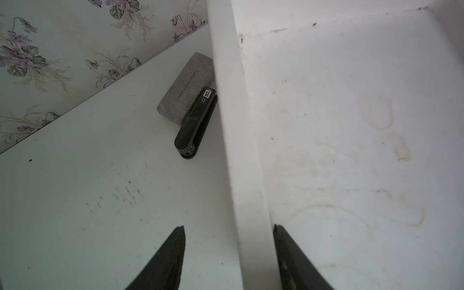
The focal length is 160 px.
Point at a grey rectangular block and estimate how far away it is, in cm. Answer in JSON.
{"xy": [195, 77], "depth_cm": 36.2}
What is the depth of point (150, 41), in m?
0.413
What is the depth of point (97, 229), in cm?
32.8
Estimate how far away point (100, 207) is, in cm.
33.8
